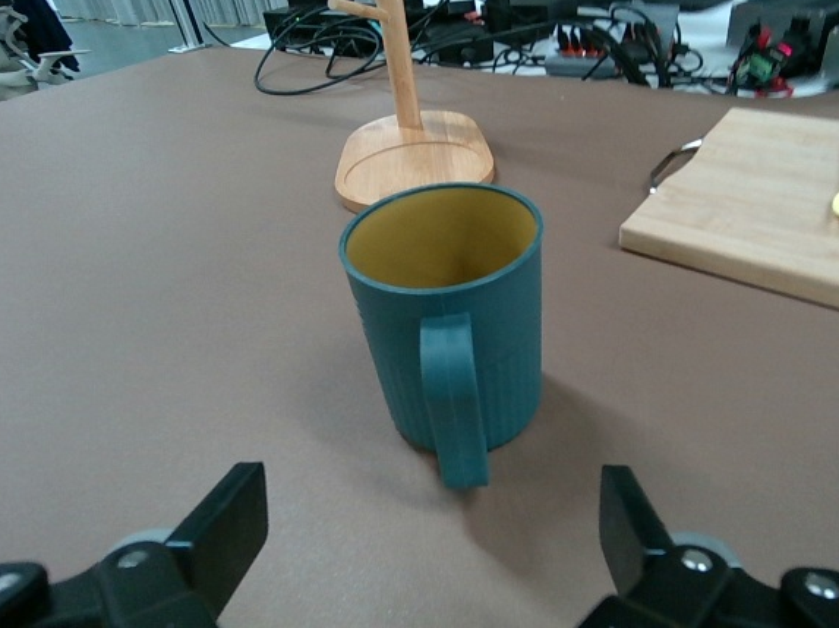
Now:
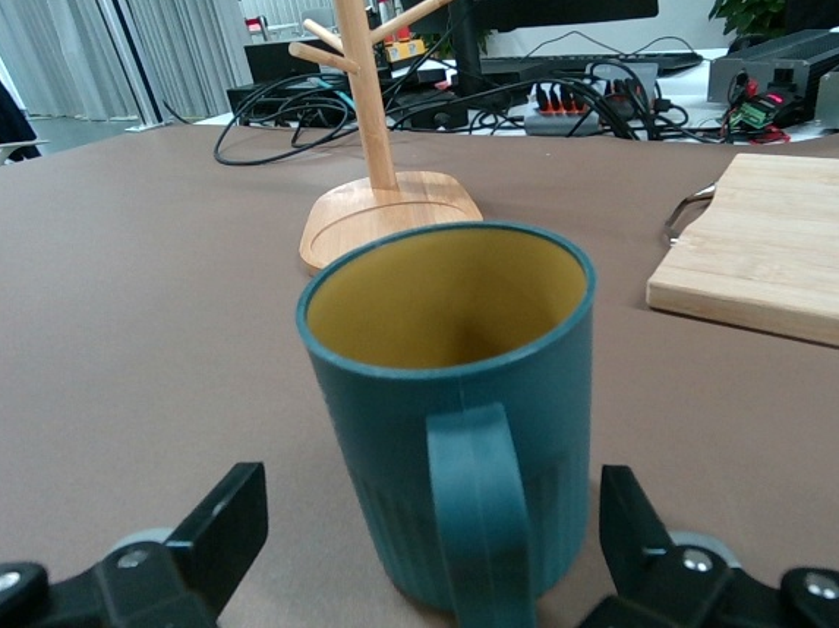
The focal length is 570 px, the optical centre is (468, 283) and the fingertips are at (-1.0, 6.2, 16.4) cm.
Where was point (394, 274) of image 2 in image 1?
[408, 219]
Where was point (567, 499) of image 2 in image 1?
[517, 382]
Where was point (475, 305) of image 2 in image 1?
[465, 244]
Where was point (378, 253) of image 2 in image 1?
[396, 205]
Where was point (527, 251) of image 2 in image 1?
[503, 207]
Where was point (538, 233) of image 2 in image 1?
[511, 194]
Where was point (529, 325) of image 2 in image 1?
[501, 260]
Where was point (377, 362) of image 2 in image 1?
[390, 282]
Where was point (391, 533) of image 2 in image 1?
[398, 396]
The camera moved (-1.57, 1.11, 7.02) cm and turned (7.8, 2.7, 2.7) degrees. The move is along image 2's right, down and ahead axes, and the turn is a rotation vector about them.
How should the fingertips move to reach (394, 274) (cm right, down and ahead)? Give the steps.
Same point in image 1: (408, 219)
Lens distortion: small
Without the rotation = (408, 219) rotated by (-7.8, -2.7, -2.7) degrees = (380, 300)
Shift in y = 300 − 274 = 26 px
Pixels from centre = 300 − 283 = 17 px
Depth = (focal length × move down − pixels from centre × move ahead) / shift = (570 × 1.11 − 17 × 7.02) / 26 = (632.7 − 119.34) / 26 = 513.36 / 26 = 19.7 cm
Right of the camera = (x − centre x) × depth / focal length = (394 − 468) × 19.7 / 570 = -2.6 cm
Down from the camera = (y − centre y) × depth / focal length = (274 − 283) × 19.7 / 570 = -0.3 cm
From the fingertips = (right, down, depth) − fingertips = (-2.6, -0.3, 19.7) − (-1.0, 6.2, 16.4) = (-1.6, -6.5, 3.3) cm
Between the fingers? no
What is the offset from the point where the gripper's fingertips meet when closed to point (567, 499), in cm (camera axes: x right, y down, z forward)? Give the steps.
Same point in image 1: (517, 382)
Lens distortion: small
Without the rotation = (517, 382) rotated by (-7.8, -2.7, -2.7) degrees = (498, 462)
Shift in x = 498 − 567 = -69 px
Pixels from centre = 498 − 468 = 30 px
Depth = (focal length × move right − pixels from centre × move ahead) / shift = (570 × (-1.57) − 30 × 7.02) / (-69) = (-894.9 − 210.6) / (-69) = -1105.5 / (-69) = 16.0 cm
Right of the camera = (x − centre x) × depth / focal length = (567 − 468) × 16.0 / 570 = 2.8 cm
Down from the camera = (y − centre y) × depth / focal length = (499 − 283) × 16.0 / 570 = 6.1 cm
From the fingertips = (right, down, depth) − fingertips = (2.8, 6.1, 16.0) − (-1.0, 6.2, 16.4) = (3.8, -0.1, -0.4) cm
Between the fingers? maybe
